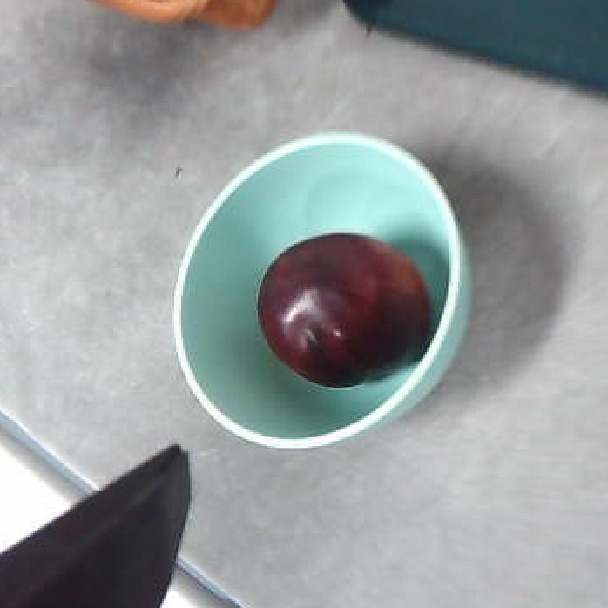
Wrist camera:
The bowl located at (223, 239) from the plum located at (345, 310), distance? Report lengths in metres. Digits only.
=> 0.072
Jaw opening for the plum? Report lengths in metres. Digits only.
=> 0.064
